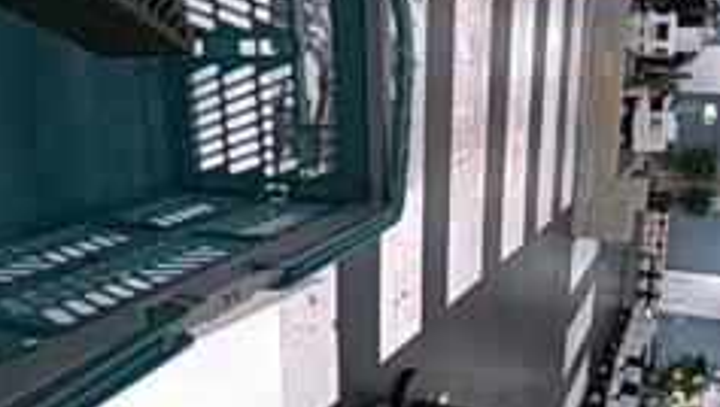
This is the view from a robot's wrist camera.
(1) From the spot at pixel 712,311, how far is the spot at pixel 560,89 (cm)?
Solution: 1036.1cm
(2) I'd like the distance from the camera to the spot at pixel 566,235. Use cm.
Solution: 595.7cm
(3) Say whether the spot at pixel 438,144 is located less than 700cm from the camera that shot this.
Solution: yes
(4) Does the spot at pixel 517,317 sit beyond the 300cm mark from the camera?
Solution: yes
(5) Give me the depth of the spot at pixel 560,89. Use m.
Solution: 5.045m
